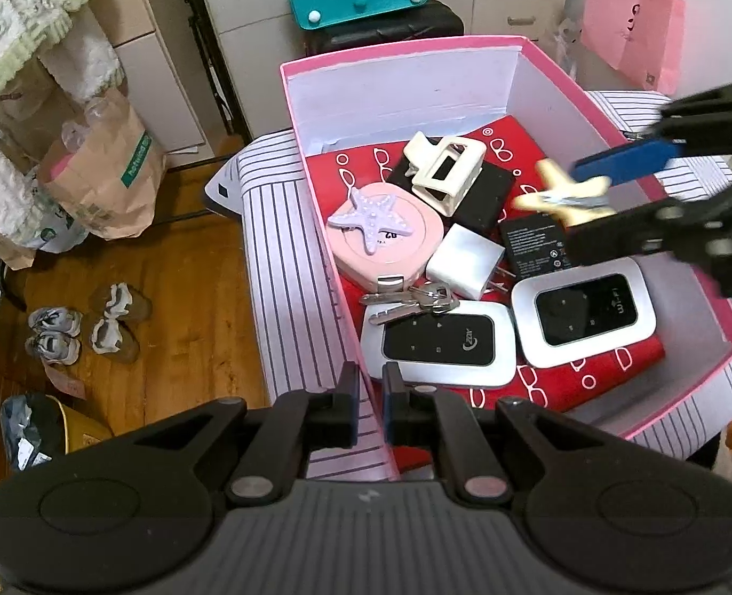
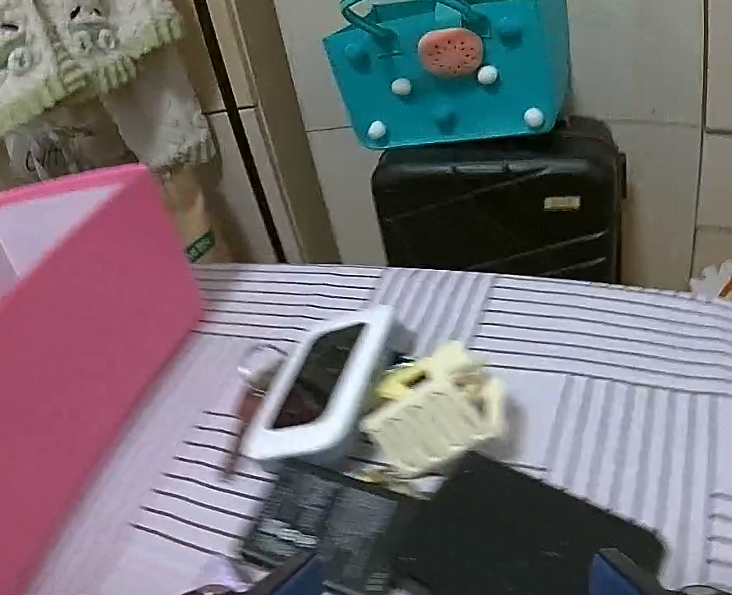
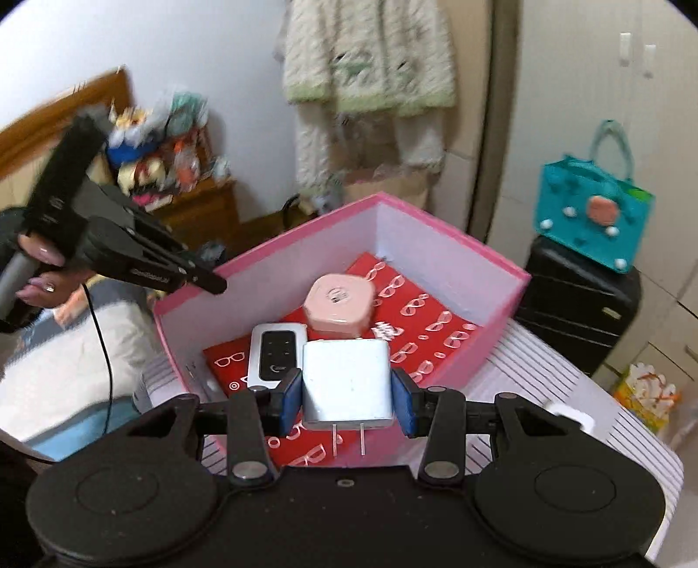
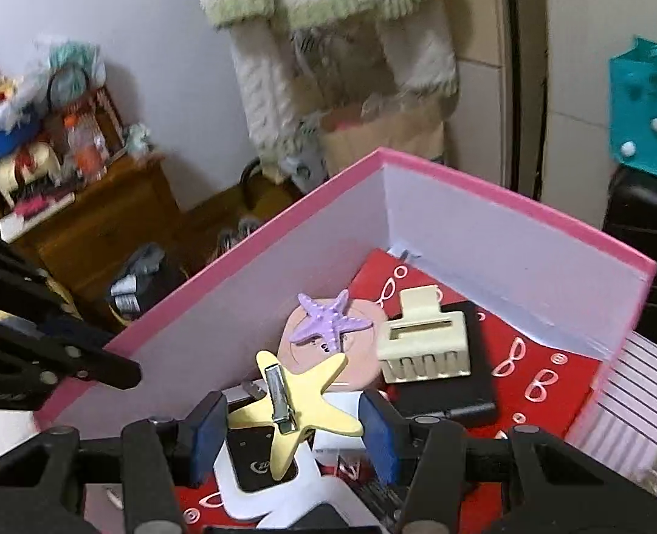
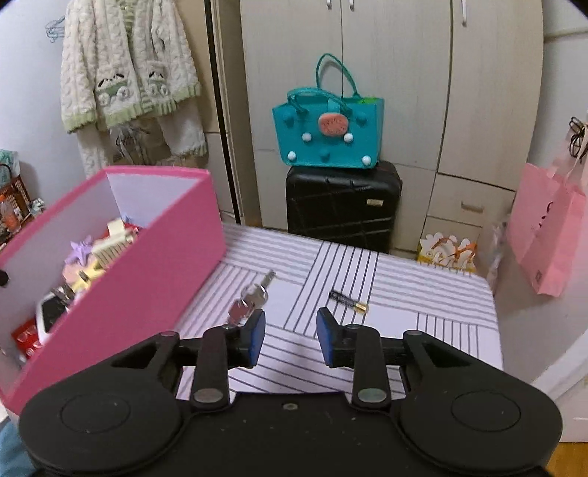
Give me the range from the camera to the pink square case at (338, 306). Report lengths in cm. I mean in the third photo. I'd say 34.7 cm.
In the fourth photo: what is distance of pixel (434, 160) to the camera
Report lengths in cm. The camera is 115.4 cm from pixel (434, 160).
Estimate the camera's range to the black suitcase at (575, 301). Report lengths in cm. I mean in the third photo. Maybe 68.7 cm.
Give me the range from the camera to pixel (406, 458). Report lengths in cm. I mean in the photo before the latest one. Its depth is about 9.0 cm.
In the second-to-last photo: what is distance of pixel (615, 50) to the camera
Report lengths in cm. Its depth is about 67.8 cm.
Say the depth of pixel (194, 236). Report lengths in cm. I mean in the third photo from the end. It's about 111.6 cm away.
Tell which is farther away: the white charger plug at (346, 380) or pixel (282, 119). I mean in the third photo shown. Pixel (282, 119).
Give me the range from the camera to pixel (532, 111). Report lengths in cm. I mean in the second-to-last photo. It's about 115.1 cm away.
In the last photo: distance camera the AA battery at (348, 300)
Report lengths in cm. That's 26.9 cm.
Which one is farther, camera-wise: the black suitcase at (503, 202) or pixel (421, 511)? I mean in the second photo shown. That would be the black suitcase at (503, 202).
